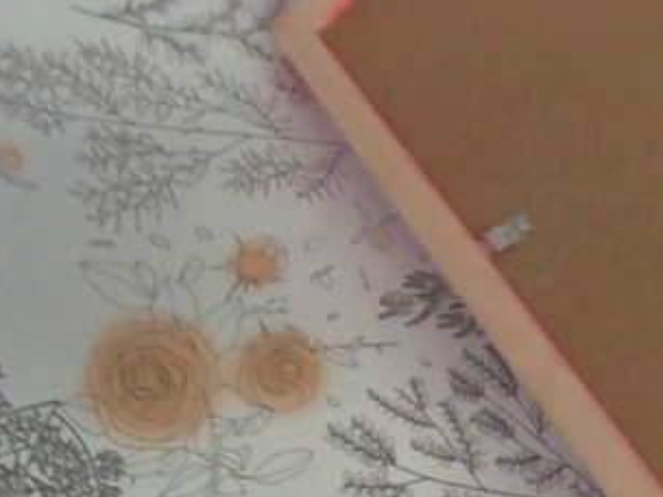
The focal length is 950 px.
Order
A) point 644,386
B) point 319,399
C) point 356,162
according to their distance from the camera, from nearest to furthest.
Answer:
point 644,386 < point 319,399 < point 356,162

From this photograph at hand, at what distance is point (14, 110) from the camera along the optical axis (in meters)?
0.33

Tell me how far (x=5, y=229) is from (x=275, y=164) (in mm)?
96

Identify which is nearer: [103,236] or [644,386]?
[644,386]

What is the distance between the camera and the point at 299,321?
1.065ft

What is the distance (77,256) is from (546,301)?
15.0 centimetres

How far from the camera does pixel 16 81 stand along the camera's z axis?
33.0 centimetres

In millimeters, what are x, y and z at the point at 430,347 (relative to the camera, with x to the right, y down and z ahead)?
(35, 35, 335)

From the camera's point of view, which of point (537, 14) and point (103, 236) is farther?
point (103, 236)

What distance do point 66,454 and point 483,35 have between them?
0.595 feet

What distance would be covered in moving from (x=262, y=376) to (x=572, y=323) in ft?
0.33

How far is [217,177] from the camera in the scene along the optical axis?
338mm

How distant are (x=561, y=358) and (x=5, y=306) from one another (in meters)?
0.17

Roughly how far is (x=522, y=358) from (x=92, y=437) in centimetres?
13.1

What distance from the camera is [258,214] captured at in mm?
337

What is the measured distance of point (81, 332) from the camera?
301 mm

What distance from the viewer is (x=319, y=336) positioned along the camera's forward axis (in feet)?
1.06

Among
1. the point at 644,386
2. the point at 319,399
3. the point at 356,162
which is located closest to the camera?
the point at 644,386

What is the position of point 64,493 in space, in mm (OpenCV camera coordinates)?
(-76, 70, 280)

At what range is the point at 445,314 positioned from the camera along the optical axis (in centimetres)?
34.3

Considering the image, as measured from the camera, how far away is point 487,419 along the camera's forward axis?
1.085 feet

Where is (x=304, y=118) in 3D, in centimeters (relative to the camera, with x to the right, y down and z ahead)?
(-1.0, -5.0, 36.0)

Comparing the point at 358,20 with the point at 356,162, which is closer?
the point at 358,20
